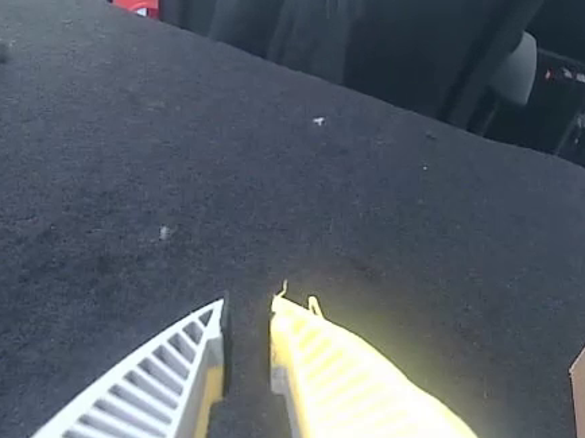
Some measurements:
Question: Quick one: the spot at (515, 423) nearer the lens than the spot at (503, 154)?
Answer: yes

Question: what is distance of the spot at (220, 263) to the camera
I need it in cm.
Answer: 33.7 centimetres.

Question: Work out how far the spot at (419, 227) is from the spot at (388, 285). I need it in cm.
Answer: Roughly 6.3 centimetres.

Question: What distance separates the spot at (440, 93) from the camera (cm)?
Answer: The camera is 69.2 centimetres from the spot at (440, 93).

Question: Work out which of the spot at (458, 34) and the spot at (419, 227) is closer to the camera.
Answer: The spot at (419, 227) is closer to the camera.

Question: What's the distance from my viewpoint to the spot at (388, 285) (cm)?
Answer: That's 34.9 centimetres.

